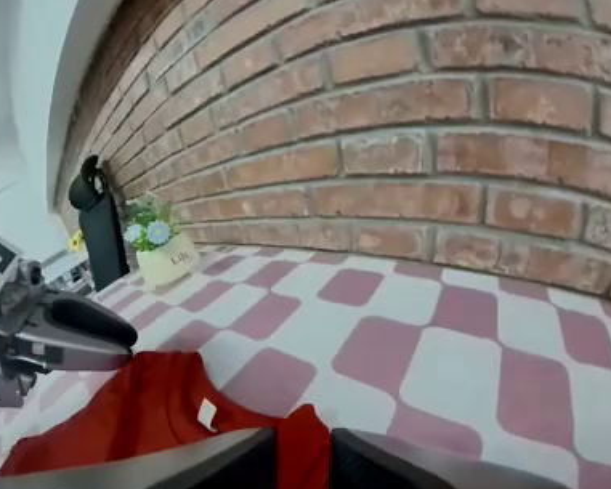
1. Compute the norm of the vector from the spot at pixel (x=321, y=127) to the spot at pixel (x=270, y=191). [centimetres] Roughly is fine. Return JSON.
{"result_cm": 15}
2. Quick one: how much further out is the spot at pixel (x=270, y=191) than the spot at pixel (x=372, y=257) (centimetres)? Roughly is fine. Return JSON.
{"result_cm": 7}
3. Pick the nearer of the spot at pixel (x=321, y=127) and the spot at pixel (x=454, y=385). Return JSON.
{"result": "spot at pixel (x=454, y=385)"}
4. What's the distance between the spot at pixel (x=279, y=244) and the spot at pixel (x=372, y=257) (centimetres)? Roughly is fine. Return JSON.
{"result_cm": 19}
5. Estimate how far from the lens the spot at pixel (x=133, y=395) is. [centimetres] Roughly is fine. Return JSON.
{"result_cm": 17}
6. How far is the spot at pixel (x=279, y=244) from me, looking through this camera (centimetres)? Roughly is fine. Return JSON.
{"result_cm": 48}
